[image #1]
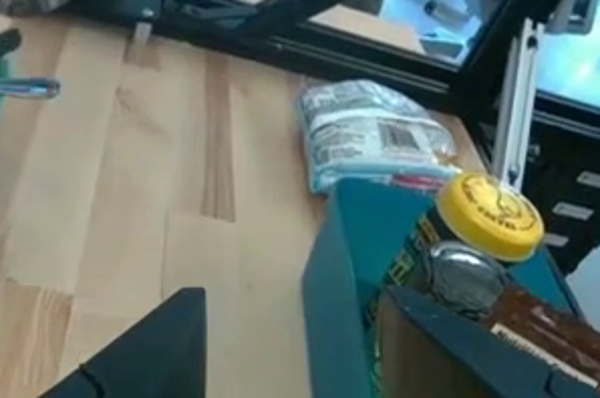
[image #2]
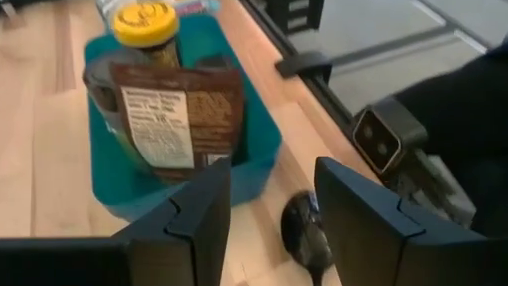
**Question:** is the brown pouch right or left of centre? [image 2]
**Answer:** Left

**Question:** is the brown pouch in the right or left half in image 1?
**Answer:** Right

